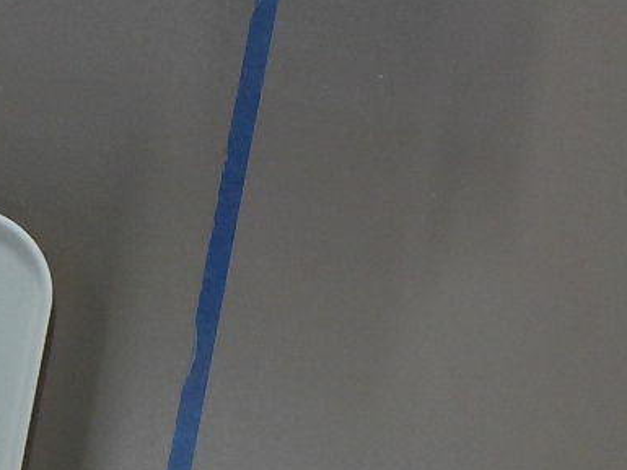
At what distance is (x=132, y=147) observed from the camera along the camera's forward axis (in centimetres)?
31.4

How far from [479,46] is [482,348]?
0.432 ft

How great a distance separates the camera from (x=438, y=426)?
33.3 cm

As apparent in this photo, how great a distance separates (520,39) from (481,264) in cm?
9.9

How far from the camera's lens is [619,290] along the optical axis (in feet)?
1.12

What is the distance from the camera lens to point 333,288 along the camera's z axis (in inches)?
12.83

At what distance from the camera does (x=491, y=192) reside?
333 mm

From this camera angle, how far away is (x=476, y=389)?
0.34 metres

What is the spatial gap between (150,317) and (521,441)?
173 millimetres

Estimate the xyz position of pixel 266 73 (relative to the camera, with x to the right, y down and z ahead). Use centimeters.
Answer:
(-2.0, -6.8, 32.0)

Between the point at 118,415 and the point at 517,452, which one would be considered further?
the point at 517,452

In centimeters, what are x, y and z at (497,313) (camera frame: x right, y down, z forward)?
(8.0, 3.4, 33.5)

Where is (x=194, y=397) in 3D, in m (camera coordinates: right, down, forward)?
(-0.051, 0.070, 0.320)

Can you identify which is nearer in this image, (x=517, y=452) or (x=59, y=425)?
(x=59, y=425)

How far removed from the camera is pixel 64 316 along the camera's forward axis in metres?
0.31

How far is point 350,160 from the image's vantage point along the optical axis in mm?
325

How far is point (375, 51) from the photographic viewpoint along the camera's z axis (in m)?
0.33

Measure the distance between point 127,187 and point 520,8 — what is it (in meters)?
0.18

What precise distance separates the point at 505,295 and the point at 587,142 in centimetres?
7.6

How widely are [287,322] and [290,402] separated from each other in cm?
3.5

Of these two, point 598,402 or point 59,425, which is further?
point 598,402
